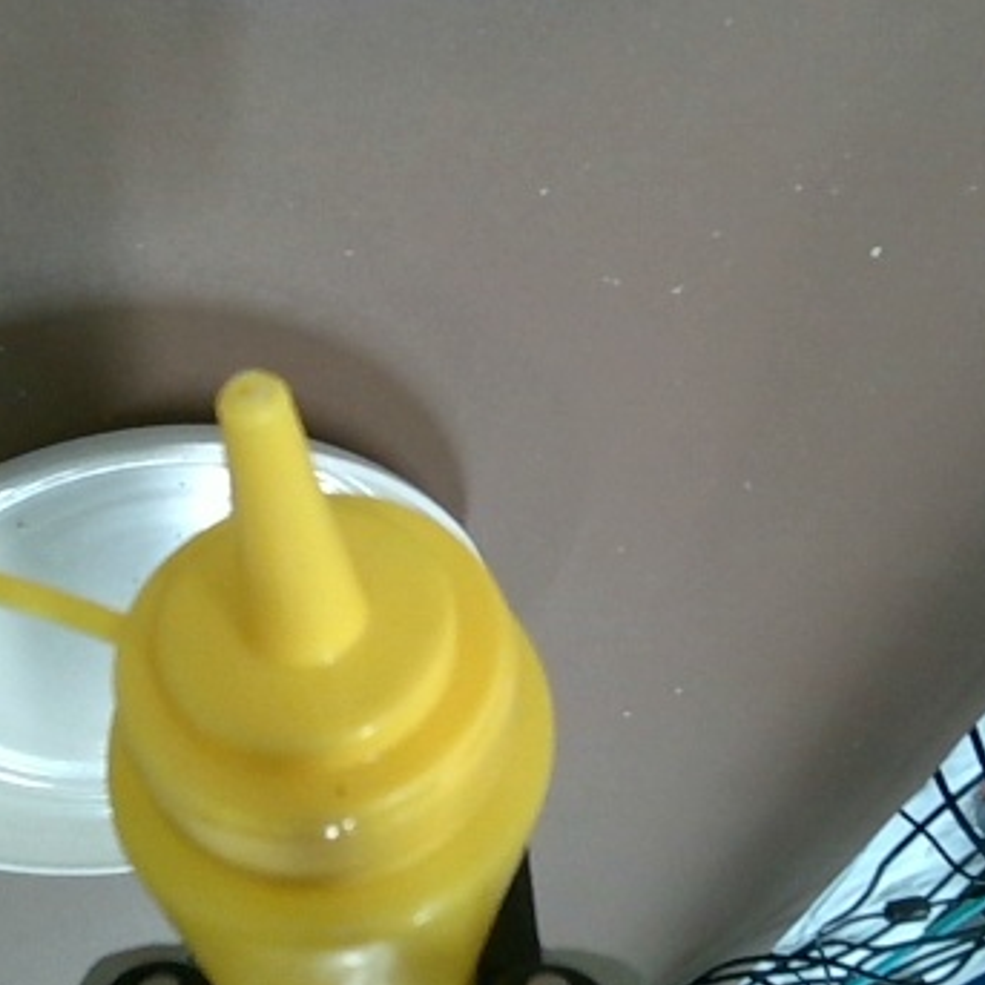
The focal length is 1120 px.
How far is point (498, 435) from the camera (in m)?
0.335
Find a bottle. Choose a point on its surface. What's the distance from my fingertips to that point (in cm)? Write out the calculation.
Where the fingertips would meet: at (387, 906), depth ≈ 16.4 cm
Bottle: at (325, 716), depth ≈ 9.9 cm
Forward = object depth − fingertip depth = 9.9 − 16.4 = -6.5 cm
Right of the fingertips ≈ -0.1 cm
Down from the fingertips ≈ -4.1 cm
Straight-line distance = √(forward² + right² + down²) = √((-6.5)² + (-0.1)² + (-4.1)²) = 7.7 cm
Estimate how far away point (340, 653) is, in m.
0.102
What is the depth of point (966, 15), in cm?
28.3
